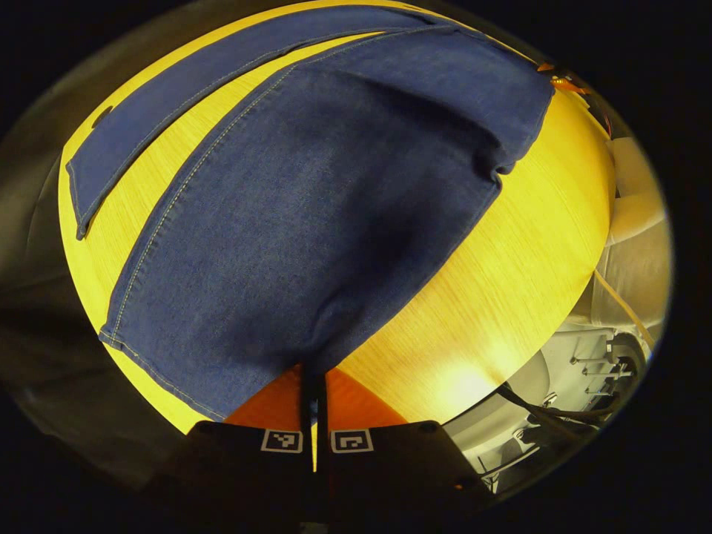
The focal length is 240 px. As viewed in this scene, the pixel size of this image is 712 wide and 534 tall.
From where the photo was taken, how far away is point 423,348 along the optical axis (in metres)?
0.135

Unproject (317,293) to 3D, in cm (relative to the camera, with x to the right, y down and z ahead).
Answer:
(-2.1, 1.7, 12.9)

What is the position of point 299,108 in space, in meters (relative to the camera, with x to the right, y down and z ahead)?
(-0.032, -0.120, 0.122)

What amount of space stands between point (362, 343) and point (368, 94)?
18.7cm

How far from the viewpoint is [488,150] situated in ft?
0.424

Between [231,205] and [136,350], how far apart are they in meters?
0.157

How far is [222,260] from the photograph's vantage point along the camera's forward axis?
123 mm

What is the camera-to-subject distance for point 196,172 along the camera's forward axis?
0.390 ft

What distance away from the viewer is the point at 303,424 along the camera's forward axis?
0.068 m

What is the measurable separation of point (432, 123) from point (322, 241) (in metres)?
0.120

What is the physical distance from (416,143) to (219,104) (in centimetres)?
15.1

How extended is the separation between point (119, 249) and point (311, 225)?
172mm

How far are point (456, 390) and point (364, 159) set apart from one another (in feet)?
0.603

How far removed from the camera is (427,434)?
0.187 ft

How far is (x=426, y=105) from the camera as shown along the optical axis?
127mm

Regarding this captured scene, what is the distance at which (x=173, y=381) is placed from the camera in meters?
0.122

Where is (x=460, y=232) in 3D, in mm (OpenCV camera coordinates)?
(64, -23, 131)

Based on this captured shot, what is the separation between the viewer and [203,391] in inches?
4.85
